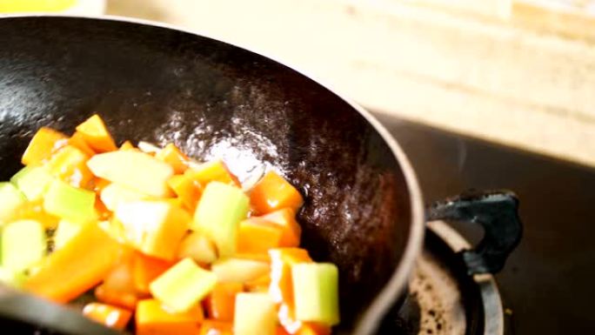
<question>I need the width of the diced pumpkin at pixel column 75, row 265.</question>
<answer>roughly 1.7 centimeters</answer>
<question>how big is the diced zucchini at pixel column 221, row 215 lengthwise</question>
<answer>Probably 2.7 centimeters.</answer>
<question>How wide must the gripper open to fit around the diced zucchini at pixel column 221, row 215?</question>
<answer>Around 1.9 centimeters, I'd say.</answer>
